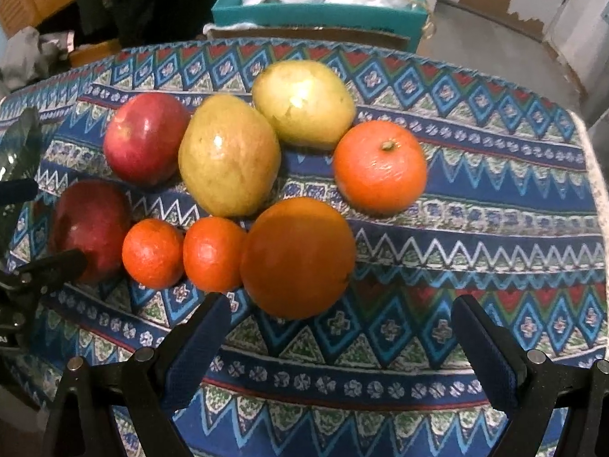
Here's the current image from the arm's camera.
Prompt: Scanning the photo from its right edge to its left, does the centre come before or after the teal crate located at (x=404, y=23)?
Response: after

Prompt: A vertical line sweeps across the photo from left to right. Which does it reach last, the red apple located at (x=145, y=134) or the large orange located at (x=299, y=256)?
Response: the large orange

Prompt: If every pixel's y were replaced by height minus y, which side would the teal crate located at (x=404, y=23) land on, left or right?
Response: right

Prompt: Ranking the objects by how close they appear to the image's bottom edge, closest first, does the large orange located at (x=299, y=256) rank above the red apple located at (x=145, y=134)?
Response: yes

